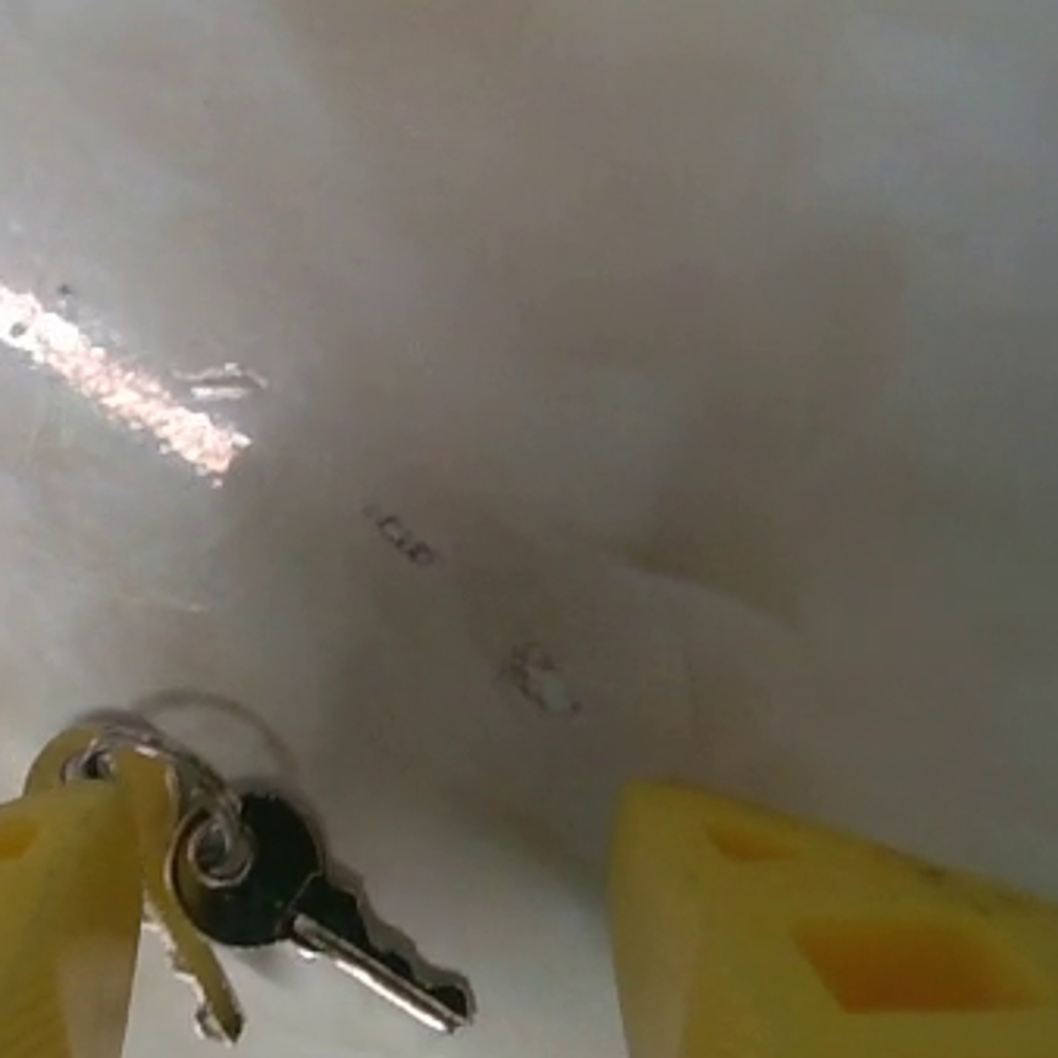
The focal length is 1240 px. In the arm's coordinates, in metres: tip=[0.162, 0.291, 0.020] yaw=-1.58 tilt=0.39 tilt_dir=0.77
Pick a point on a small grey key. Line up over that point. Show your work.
Small grey key: at (292, 896)
Going straight down, the gripper lands at: (412, 767)
Error right in the picture: about -0.011 m
Error up in the picture: about -0.014 m
Picture right, in the arm's axes = (cos(yaw), sin(yaw)) = (cos(-1.58), sin(-1.58)) = (-0.009, -1.000)
Picture up, in the arm's axes = (-sin(yaw), cos(yaw)) = (1.000, -0.009)
Move = error right * picture right + error up * picture up = -0.011 * (-0.009, -1.000) + (-0.014) * (1.000, -0.009) = (-0.014, 0.011) m
Target = tip + move = (0.162, 0.291) + (-0.014, 0.011) = (0.148, 0.302) m
Distance to move = sqrt((-0.014)^2 + 0.011^2) = 0.018 m
Lined up to begin with (within 0.02 m)? 0.018 < 0.02, so yes
